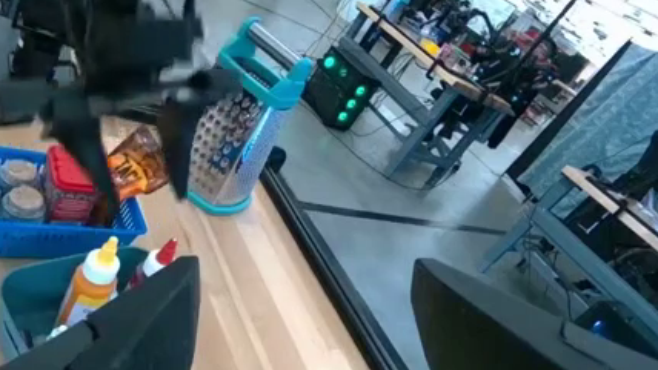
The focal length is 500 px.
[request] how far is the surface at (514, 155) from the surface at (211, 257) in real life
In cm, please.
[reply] 532 centimeters
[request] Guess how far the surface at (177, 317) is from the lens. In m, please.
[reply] 0.08 meters
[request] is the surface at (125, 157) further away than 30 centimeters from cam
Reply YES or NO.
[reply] YES
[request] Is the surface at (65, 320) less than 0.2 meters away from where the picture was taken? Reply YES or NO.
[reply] NO
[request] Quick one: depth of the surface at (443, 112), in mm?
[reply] 3575 millimeters
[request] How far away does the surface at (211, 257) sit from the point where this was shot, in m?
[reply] 0.62 meters
